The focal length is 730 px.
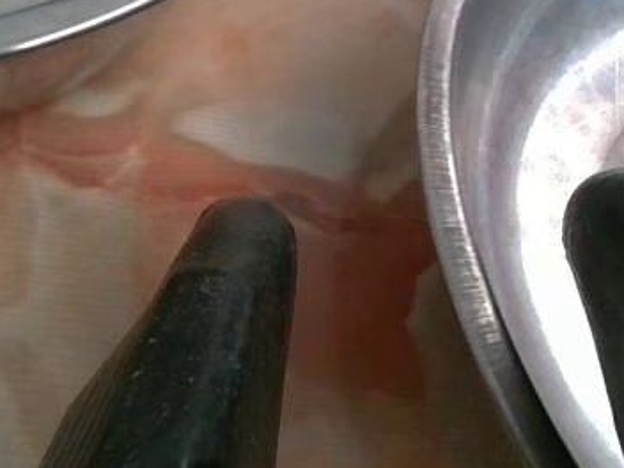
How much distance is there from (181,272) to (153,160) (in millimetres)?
59

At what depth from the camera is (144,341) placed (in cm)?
6.9

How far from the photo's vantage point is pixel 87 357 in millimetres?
116

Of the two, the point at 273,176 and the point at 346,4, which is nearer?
the point at 273,176

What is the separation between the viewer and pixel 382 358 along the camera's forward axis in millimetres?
123

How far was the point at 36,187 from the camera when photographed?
0.126 metres

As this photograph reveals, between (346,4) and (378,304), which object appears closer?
(378,304)

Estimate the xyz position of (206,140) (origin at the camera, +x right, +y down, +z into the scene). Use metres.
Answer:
(-0.020, -0.018, 0.137)

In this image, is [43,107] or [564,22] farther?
[564,22]

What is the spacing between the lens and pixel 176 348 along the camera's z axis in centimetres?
6.7

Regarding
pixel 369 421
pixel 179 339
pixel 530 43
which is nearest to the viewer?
pixel 179 339

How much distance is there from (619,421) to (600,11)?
0.112 metres

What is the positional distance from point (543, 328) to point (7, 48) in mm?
96

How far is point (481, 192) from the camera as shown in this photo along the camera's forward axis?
135 mm

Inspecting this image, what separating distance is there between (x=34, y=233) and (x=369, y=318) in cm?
5.8

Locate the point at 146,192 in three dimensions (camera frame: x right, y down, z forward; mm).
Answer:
(-29, -7, 130)

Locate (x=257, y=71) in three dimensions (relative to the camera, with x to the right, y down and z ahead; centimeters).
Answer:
(-1.1, -3.3, 14.7)

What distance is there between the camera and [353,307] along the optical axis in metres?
0.127

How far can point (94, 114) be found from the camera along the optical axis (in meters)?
0.135

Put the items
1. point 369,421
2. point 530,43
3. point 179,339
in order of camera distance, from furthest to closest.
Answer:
point 530,43 → point 369,421 → point 179,339

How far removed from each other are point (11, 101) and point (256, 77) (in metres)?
0.046

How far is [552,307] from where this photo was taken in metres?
0.130

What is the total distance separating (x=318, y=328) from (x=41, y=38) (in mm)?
63
